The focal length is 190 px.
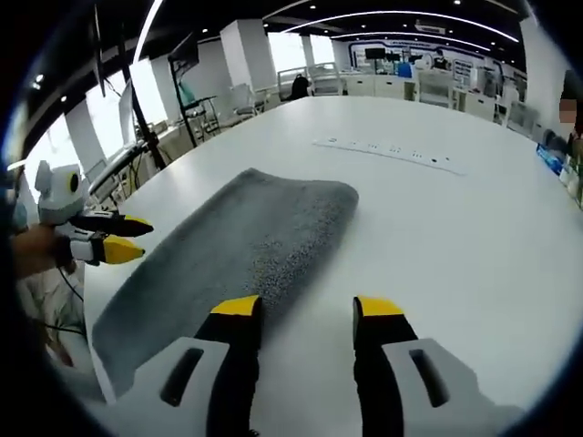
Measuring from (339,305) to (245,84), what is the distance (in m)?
3.588

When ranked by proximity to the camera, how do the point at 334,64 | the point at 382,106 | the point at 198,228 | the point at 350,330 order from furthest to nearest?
the point at 334,64, the point at 382,106, the point at 198,228, the point at 350,330

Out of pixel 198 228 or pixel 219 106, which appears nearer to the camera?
pixel 198 228

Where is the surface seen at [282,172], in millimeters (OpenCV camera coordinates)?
(-29, -64, 303)

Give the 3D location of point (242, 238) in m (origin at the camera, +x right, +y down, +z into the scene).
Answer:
(-0.056, 0.025, 0.177)

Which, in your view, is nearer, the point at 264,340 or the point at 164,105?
the point at 264,340

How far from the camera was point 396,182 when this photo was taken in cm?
23.3

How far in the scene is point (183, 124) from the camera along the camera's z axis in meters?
1.686

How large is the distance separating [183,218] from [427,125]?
1.922 ft

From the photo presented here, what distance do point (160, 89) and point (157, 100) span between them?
0.283 meters

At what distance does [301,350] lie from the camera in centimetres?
11.2

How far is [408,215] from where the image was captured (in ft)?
0.616

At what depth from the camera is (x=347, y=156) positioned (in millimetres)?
309

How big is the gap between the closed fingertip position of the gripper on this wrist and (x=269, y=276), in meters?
0.038

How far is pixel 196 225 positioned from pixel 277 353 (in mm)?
163

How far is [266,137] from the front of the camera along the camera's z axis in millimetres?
468

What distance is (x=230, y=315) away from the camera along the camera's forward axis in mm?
79

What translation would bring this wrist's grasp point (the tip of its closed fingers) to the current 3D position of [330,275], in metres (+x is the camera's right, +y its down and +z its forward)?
(0.013, -0.002, 0.029)

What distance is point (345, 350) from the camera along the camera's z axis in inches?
4.21

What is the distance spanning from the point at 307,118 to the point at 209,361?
0.597 m

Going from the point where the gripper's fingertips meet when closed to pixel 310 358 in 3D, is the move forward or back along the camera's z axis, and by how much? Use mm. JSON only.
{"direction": "back", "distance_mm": 21}

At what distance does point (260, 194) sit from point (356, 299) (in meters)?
0.167

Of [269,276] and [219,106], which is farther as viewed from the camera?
[219,106]

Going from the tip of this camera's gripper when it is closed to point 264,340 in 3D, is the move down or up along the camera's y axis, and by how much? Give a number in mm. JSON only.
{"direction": "down", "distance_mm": 42}

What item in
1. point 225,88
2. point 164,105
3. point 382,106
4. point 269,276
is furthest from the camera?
point 225,88

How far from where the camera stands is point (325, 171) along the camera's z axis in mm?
283

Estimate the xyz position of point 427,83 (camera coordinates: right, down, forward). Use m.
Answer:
(1.536, -1.574, 1.556)
